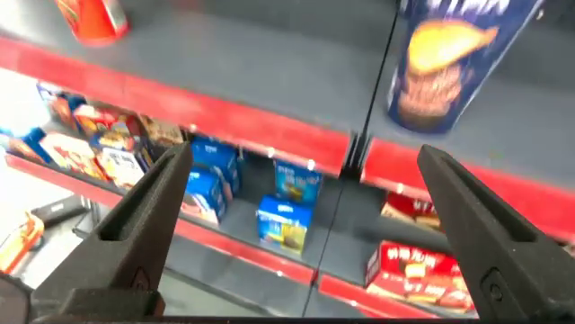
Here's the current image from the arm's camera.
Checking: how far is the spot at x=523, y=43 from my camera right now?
Estimated at 14.1 in.
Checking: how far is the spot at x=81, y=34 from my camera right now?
Estimated at 14.2 in.
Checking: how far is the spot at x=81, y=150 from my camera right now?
Estimated at 26.2 in.
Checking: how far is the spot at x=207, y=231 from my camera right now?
Estimated at 25.7 in.
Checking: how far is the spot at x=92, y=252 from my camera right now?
Estimated at 2.8 in.
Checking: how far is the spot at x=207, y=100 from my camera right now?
Estimated at 12.2 in.
